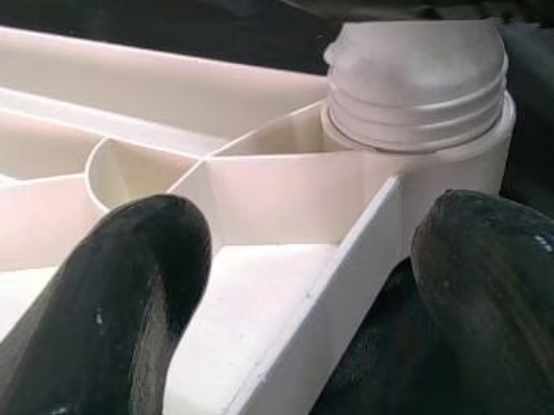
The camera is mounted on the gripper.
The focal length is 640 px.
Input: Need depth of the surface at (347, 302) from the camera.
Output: Roughly 154 millimeters.
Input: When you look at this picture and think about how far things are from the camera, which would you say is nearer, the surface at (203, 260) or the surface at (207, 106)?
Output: The surface at (203, 260) is in front.
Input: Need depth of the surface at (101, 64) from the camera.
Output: 241 millimeters.
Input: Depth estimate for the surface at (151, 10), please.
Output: Close to 333 millimeters.
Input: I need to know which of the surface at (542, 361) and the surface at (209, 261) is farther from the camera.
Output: The surface at (209, 261) is farther.
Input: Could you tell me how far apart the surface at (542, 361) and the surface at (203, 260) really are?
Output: Roughly 52 millimeters.
